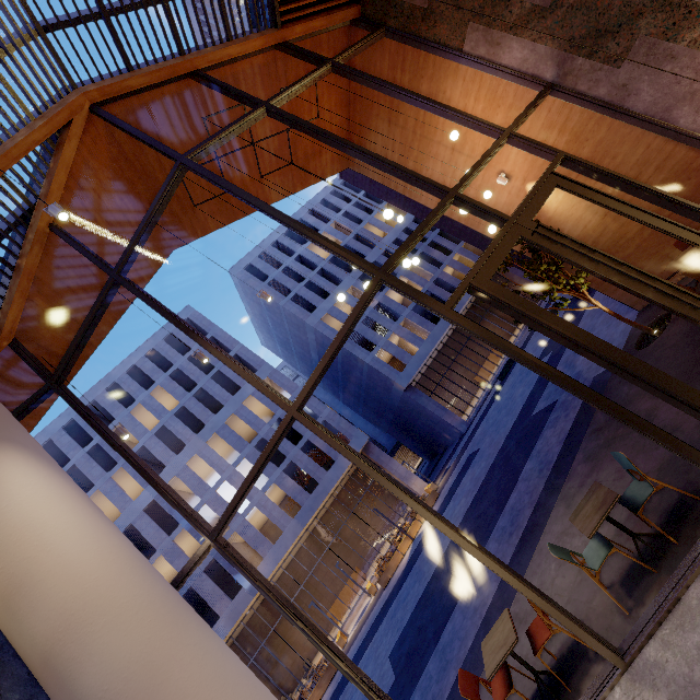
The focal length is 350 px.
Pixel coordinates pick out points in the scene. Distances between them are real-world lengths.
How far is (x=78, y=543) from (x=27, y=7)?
7.77 metres

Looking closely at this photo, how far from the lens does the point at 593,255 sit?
4.94 m

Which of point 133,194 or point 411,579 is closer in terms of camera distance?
point 133,194

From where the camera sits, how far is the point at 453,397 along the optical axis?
37562 millimetres

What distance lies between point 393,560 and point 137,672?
20.1 m

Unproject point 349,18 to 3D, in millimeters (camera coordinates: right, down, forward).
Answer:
(-13, -7684, 8102)

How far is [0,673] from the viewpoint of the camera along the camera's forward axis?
369 cm

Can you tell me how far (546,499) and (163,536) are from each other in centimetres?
2553

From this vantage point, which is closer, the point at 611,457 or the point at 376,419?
the point at 611,457

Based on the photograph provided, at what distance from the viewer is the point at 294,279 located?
38.5 metres

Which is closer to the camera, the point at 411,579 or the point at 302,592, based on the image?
the point at 411,579

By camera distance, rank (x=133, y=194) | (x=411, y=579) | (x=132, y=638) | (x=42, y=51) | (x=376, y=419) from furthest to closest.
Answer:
(x=376, y=419)
(x=411, y=579)
(x=133, y=194)
(x=42, y=51)
(x=132, y=638)

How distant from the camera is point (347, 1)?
8094mm

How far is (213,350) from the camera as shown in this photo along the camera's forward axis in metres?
5.28

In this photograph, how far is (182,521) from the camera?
2480 cm

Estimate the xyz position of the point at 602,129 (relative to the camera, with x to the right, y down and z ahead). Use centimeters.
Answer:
(506, -442, 702)

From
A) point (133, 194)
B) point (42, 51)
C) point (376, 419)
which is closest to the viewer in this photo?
point (42, 51)

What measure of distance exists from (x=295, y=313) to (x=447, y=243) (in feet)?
58.6

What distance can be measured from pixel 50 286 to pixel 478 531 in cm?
1342

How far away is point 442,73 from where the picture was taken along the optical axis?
8.04 meters

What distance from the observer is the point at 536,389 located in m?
15.9

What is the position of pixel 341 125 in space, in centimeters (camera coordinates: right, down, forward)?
(-24, -671, 1045)

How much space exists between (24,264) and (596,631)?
10341 millimetres
